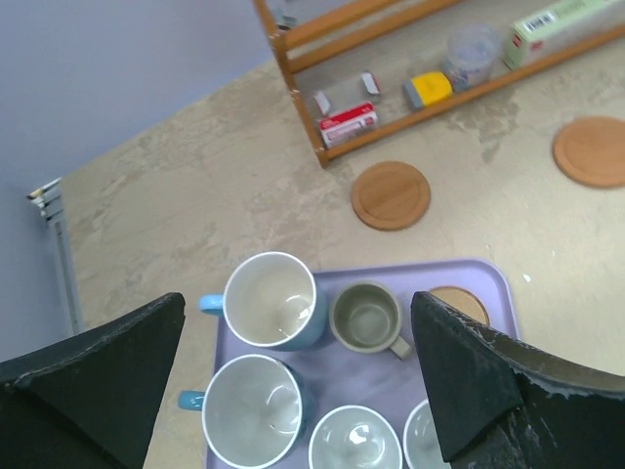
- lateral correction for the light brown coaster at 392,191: Right.
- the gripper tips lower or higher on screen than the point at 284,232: Lower.
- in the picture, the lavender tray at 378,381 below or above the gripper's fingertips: Below.
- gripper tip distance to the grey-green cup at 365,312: 256 mm.
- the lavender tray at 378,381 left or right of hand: Right.
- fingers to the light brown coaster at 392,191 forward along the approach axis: 258 mm.
